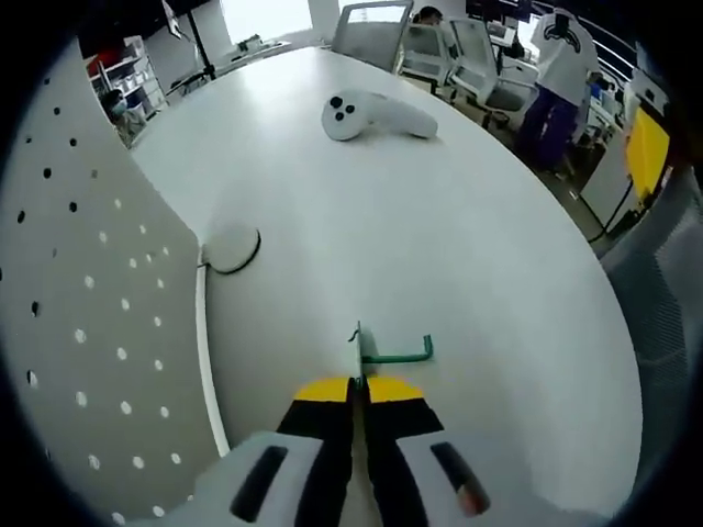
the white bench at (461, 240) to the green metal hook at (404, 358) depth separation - 35 mm
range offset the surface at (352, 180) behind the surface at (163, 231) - 81 mm
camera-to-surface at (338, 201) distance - 189 mm
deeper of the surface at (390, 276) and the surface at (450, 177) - the surface at (450, 177)
